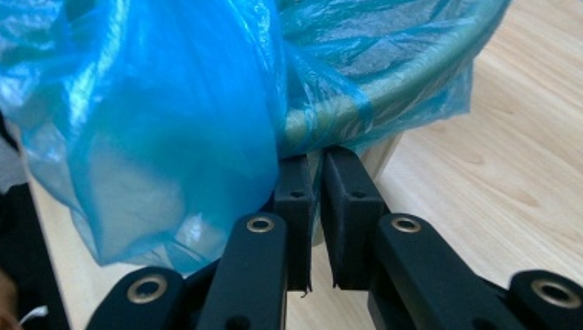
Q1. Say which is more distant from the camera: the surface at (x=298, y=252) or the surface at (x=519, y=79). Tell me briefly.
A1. The surface at (x=519, y=79) is further.

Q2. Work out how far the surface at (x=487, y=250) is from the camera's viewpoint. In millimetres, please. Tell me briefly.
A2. The surface at (x=487, y=250) sits about 256 millimeters away.

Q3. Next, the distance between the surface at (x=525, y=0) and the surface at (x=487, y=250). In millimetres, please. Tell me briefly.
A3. Around 313 millimeters.

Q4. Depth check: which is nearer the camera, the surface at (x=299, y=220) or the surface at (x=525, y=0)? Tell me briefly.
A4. Going with the surface at (x=299, y=220).

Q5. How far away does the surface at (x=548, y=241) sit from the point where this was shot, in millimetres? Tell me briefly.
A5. The depth is 255 millimeters.

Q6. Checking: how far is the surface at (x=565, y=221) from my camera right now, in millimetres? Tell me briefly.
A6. About 261 millimeters from the camera.

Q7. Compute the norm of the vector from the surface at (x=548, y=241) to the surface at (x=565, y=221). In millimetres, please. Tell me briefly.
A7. About 23 millimeters, straight-line.

